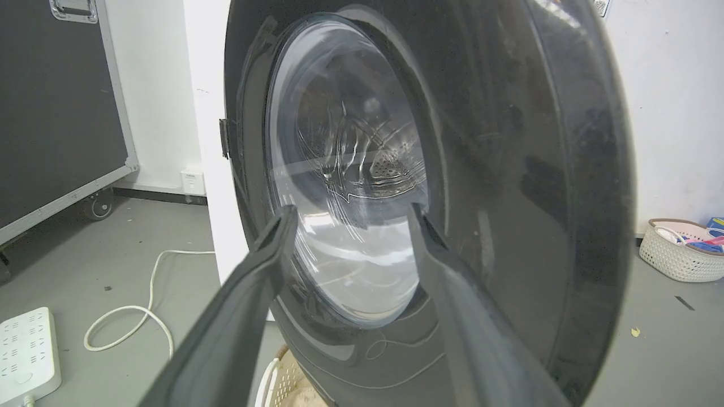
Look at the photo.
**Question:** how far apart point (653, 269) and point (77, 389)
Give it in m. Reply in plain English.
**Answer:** The real-world distance between point (653, 269) and point (77, 389) is approximately 1.764 m.

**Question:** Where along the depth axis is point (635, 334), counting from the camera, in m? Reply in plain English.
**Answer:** The depth at point (635, 334) is 0.737 m.

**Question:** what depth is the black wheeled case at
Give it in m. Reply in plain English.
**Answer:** The depth of the black wheeled case is 0.755 m.

